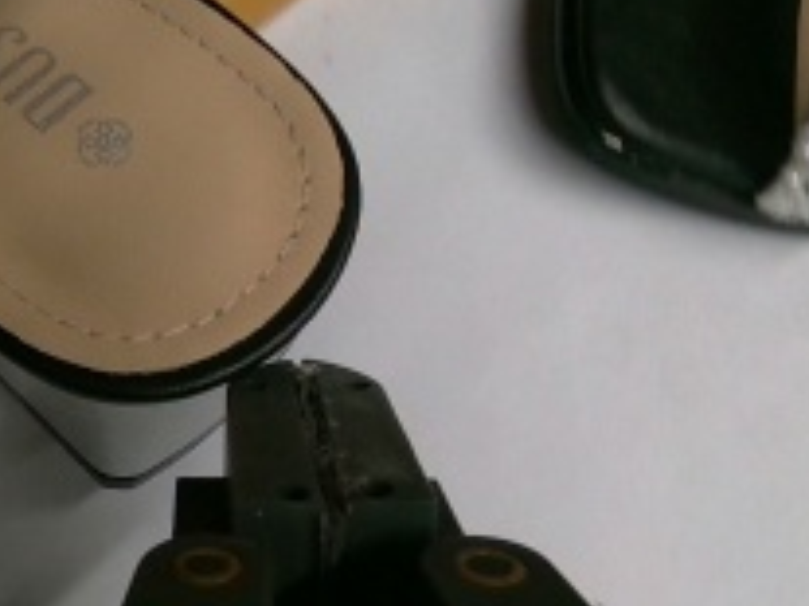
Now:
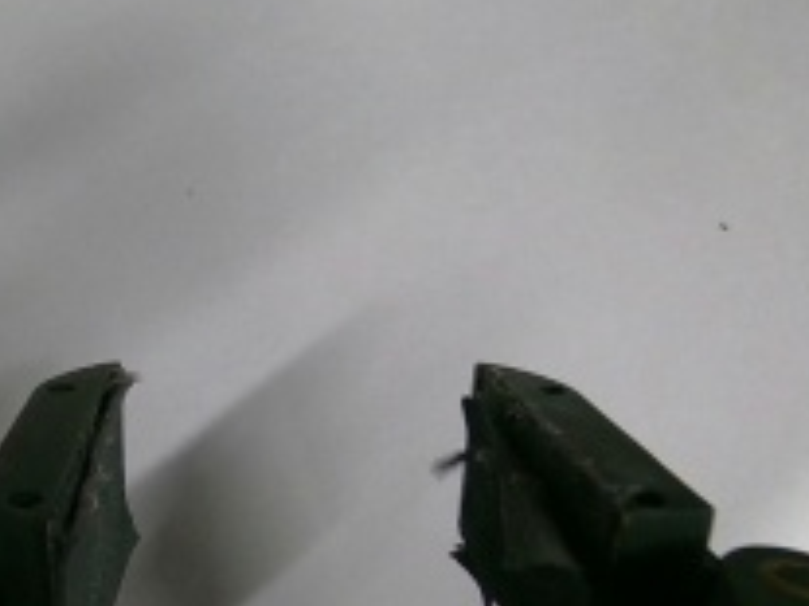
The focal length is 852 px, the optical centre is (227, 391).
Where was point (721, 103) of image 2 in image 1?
[600, 446]
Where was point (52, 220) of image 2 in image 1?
out of view
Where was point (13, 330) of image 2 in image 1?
out of view
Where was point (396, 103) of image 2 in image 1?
hidden
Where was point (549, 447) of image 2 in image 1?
on the gripper
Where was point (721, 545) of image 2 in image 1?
on the gripper
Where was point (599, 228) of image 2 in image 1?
out of view
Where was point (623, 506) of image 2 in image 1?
on the gripper
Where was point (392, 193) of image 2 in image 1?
out of view
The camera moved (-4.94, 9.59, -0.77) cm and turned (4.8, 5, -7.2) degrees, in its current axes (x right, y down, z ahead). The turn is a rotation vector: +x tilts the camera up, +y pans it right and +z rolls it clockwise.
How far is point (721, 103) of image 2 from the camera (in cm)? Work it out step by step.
Match in image 1: (600, 446)
Lens distortion: small
With the camera's turn undone = (600, 446) rotated by (-4.8, -5, 7.2) degrees = (504, 556)
Shift in y = 556 - 103 = 453 px
Pixels from centre = 556 - 391 = 165 px
Depth = (focal length * move down - pixels from centre * move ahead) / shift = (852 * 9.59 - 165 * (-0.77)) / 453 = (8170.68 - (-127.05)) / 453 = 8297.73 / 453 = 18.3 cm
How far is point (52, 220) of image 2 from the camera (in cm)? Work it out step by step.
Match in image 1: out of view, so can't triangulate
Depth ≈ 13.8 cm
